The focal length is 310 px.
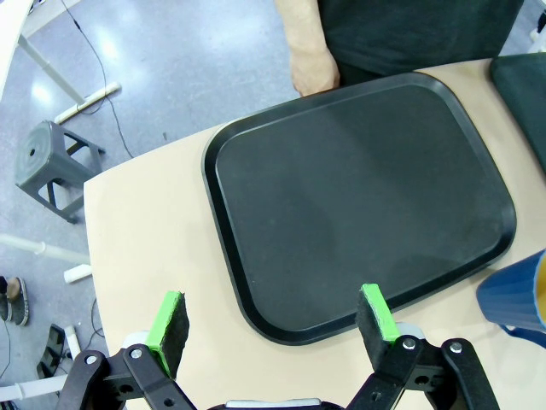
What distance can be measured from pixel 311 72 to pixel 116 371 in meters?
0.462

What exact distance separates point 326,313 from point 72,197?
59.30 inches

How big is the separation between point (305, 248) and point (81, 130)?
172.3 centimetres

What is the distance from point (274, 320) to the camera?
12.00 inches

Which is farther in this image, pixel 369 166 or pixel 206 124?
pixel 206 124

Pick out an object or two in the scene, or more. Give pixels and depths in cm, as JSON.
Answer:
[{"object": "mug", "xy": [515, 294], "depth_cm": 20.8}]

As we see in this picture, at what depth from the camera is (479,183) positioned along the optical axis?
0.322 m

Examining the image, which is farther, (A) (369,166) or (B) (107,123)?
(B) (107,123)

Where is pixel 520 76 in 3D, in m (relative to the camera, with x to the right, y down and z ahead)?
(0.418, -0.224, 0.361)

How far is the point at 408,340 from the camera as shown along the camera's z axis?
0.095m

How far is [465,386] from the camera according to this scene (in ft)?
0.230

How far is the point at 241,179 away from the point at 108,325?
0.242 m

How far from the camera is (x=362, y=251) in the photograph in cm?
31.5

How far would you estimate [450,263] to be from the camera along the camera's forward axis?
0.300 meters

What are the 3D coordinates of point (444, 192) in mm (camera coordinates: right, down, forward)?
(202, -20, 323)

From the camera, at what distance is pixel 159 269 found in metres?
0.336

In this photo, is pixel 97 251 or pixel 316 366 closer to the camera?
pixel 316 366

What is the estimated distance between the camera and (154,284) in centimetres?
33.1
